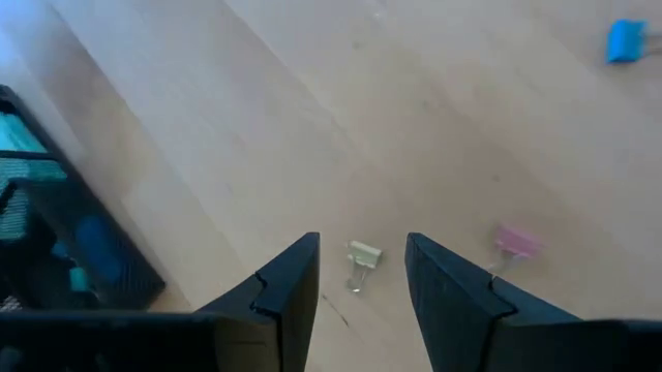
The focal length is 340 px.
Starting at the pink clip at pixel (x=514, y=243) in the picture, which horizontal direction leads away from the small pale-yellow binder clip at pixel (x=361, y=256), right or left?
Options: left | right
right
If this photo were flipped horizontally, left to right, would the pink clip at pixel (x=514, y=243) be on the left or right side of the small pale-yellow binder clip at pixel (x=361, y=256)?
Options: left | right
left
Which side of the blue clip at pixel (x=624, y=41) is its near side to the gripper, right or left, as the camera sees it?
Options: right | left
left
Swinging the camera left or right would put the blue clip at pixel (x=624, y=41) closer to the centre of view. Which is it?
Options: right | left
right
